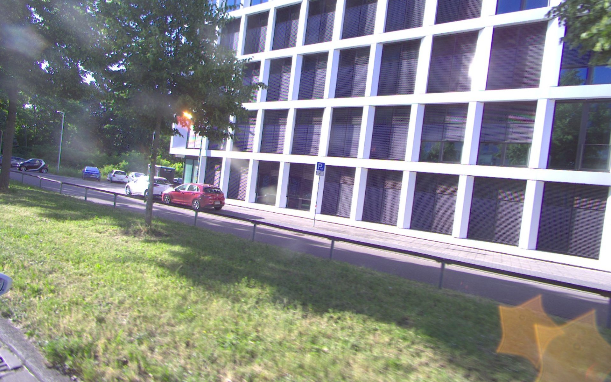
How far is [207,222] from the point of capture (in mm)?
13621

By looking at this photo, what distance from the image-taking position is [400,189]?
1682 cm

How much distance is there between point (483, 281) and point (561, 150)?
59.1ft

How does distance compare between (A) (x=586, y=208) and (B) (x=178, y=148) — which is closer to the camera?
(A) (x=586, y=208)

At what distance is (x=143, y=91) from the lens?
6717 mm

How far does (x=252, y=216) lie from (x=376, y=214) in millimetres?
7100

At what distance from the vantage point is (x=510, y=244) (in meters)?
14.3

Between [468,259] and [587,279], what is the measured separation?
141 inches

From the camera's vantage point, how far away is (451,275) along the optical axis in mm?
8796

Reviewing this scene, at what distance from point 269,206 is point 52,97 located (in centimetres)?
1251

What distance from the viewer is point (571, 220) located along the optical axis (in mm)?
13151

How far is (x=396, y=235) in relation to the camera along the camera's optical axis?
1660 cm

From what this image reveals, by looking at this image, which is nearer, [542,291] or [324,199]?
[542,291]

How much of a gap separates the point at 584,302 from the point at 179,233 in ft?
34.0

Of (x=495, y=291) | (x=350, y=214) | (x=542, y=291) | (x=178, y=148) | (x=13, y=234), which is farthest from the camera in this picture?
(x=178, y=148)

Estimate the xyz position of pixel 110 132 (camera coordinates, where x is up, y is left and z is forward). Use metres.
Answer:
(15.43, 46.86, 74.80)

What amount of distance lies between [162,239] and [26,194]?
11100 mm

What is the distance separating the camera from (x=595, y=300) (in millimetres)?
7962

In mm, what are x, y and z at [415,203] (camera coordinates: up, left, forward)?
(-216, -5690, 16403)

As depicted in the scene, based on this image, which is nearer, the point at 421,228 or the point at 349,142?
the point at 421,228

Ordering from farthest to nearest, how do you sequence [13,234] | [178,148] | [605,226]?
1. [178,148]
2. [605,226]
3. [13,234]

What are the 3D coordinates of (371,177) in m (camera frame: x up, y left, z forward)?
(1.18, -3.62, 17.67)

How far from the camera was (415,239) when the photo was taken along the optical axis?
1594 cm
